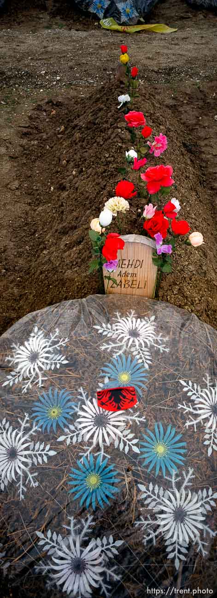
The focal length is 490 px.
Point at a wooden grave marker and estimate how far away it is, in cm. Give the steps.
Location: (134, 268)
Endpoints: (128, 294), (141, 235)
Apparent span = √((141 − 128)² + (294 − 235)²) = 60 px
Physical span ≈ 21.0 cm
Distance from the camera = focal length × physical span / apparent span = 490 × 21.0 / 60 = 171.5 cm
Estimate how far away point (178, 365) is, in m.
1.526
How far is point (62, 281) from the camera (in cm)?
212.6
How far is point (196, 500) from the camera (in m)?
1.274
